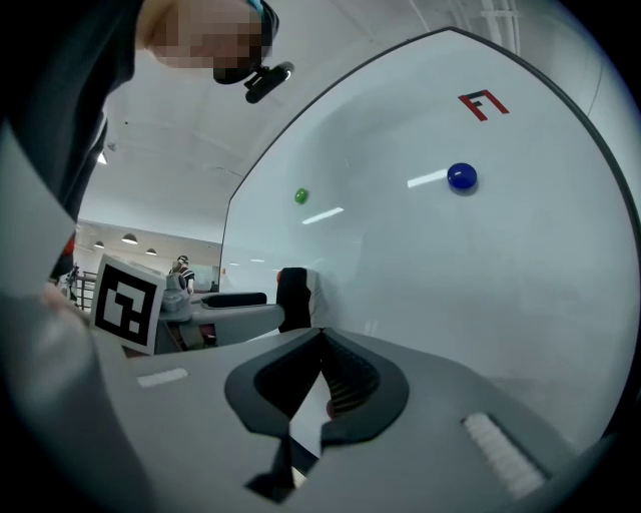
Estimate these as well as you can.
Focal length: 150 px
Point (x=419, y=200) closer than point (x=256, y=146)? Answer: yes
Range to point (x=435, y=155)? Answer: approx. 13.3 centimetres
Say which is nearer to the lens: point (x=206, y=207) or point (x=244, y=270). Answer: point (x=244, y=270)
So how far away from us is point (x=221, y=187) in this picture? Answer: approx. 324.9 centimetres
